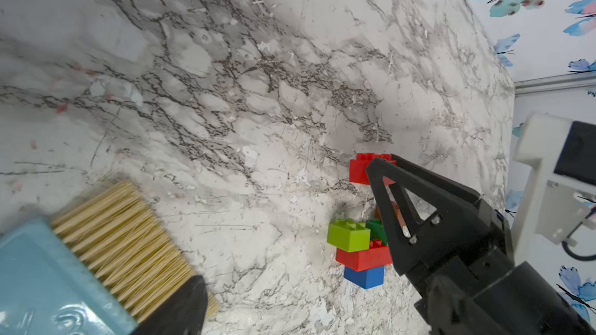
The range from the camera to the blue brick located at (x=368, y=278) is 26.8 centimetres.
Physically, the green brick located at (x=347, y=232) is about 4.3 centimetres in length.
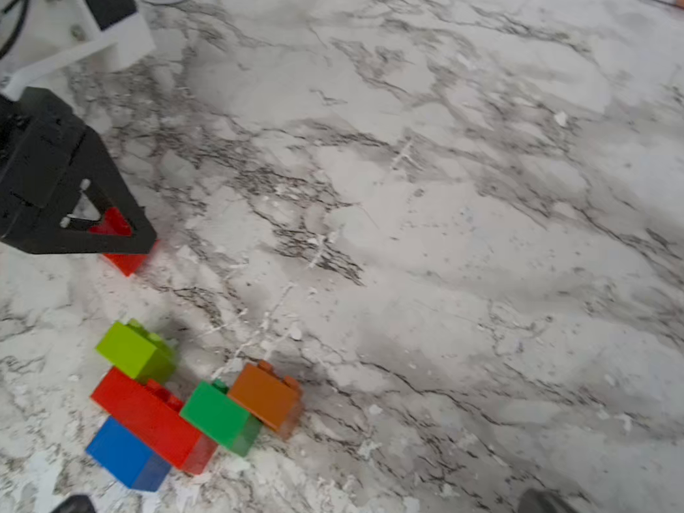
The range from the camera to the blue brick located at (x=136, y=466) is 21.1 centimetres.
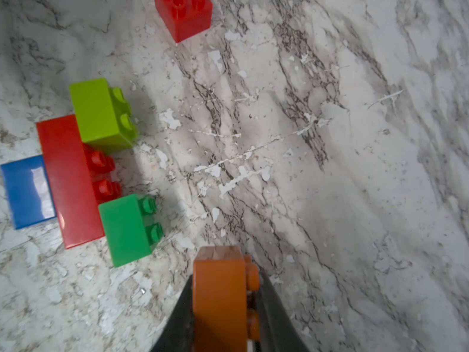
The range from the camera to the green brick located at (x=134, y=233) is 10.5 centimetres.
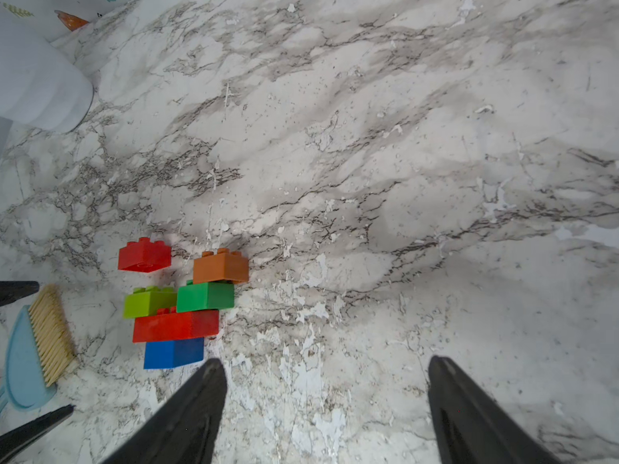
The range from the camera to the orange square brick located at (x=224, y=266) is 20.9 centimetres.
